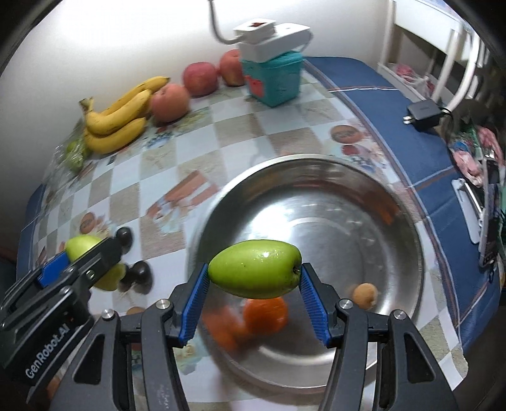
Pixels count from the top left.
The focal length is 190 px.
From the lens, the green fruit located at (252,268) is about 98 mm away.
To fit around the green fruit located at (252,268), the fingers should spread 33 mm.
Measured point to point, the teal plastic box located at (273,82) and the polished steel bowl located at (348,226) are 224 mm apart.
Checking the polished steel bowl against the teal plastic box, the one with less depth is the polished steel bowl.
